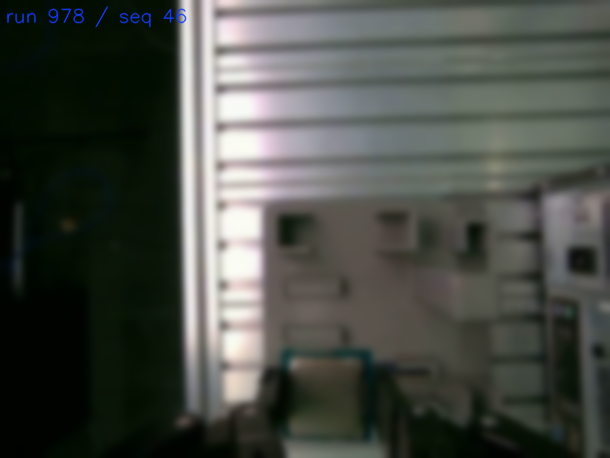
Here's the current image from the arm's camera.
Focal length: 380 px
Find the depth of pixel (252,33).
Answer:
385 mm
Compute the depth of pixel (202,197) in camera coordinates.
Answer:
382 mm
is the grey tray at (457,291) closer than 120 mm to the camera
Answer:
no
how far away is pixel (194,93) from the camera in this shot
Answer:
382 mm
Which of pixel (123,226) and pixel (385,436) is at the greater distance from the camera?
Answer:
pixel (123,226)
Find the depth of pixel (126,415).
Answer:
1215 mm
